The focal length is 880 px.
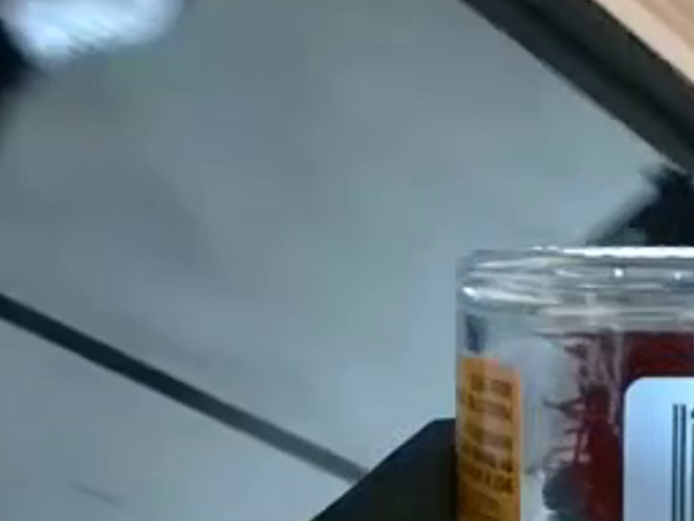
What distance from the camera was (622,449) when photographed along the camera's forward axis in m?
0.07

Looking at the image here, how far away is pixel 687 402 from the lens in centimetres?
7.0

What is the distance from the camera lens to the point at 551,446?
0.08 meters

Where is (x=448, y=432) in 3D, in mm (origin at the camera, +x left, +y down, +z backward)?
(-12, 19, -99)

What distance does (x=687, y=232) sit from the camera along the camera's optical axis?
0.24m

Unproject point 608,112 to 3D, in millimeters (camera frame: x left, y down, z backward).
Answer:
(-68, -39, -223)

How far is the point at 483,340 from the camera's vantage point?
83 mm

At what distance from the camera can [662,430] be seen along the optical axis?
0.07 m

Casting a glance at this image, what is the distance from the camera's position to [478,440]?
0.275ft

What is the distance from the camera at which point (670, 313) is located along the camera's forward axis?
0.07 m

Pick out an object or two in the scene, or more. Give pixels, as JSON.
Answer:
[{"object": "clear glass jar", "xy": [657, 468]}]
